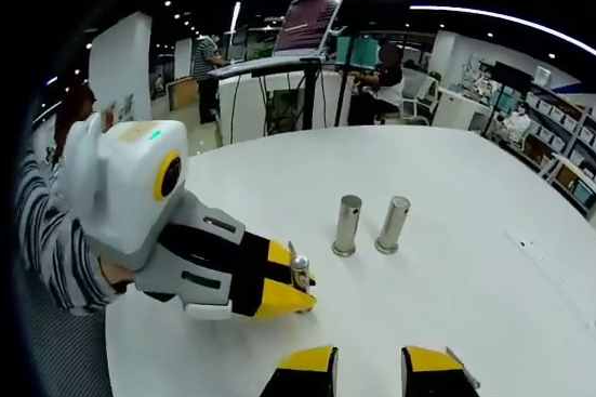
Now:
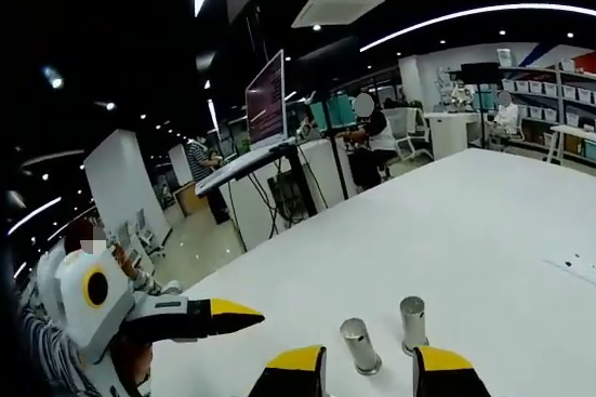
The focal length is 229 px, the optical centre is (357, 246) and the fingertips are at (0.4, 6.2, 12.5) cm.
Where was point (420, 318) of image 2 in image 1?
[403, 214]
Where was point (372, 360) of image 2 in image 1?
[349, 245]
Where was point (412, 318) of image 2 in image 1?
[398, 211]
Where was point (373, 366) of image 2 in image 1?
[348, 250]
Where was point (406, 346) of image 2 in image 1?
[379, 244]
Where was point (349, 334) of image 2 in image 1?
[346, 206]
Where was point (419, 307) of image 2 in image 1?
[405, 204]
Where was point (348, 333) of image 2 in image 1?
[345, 205]
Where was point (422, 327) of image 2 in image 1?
[400, 227]
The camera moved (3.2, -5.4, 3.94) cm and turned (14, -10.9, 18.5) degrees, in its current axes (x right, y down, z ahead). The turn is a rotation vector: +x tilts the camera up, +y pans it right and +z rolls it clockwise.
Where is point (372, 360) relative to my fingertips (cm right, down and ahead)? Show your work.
Match in image 1: (349, 245)
Lens distortion: too large to triangulate
Depth by eye ≈ 18.3 cm
Right of the camera ≈ 1.3 cm
Down from the camera ≈ 10.0 cm
Offset = (right, down, depth) - fingertips = (1.3, 10.0, 18.3) - (0.4, 6.2, 12.5) = (0.9, 3.8, 5.8) cm
Would the fingertips close on that exact spot? no
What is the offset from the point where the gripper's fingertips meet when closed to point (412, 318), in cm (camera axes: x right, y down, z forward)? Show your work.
Match in image 1: (398, 211)
Lens distortion: small
Without the rotation = (398, 211) rotated by (-14, 10.9, -18.5) degrees = (439, 247)
Disparity in y = 247 - 318 = -71 px
Pixels from centre = 247 - 246 = 1 px
Depth = (focal length * move down - pixels from centre * move ahead) / disparity = (229 * (-5.4) - 1 * 3.94) / (-71) = (-1236.6 - 3.94) / (-71) = -1240.54 / (-71) = 17.5 cm
Right of the camera ≈ 4.4 cm
Down from the camera ≈ 5.8 cm
Offset = (right, down, depth) - fingertips = (4.4, 5.8, 17.5) - (0.4, 6.2, 12.5) = (4.0, -0.4, 5.0) cm
Would the fingertips close on that exact spot? no
